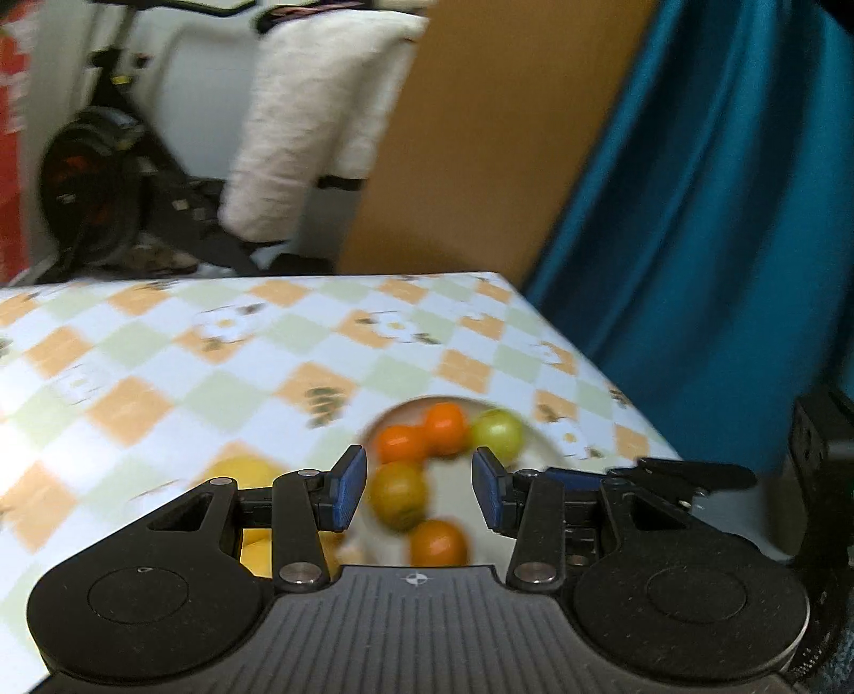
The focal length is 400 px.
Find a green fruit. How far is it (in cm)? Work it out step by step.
Pixel: (496, 430)
Edges: (475, 419), (521, 448)
Size in the image = √((521 − 475)² + (448 − 419)²) = 54 px
Real size ≈ 4.2 cm
Distance = focal length × real size ÷ size in the image = 400 × 4.2 ÷ 54 = 31.1 cm
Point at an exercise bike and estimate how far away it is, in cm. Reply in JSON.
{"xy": [111, 181], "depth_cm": 75.3}
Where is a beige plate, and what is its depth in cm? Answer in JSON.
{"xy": [449, 475], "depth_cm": 29.0}
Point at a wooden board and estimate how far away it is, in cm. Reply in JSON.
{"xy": [511, 87], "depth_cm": 46.9}
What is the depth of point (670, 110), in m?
0.43
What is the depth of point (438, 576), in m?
0.06
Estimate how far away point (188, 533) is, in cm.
6.6
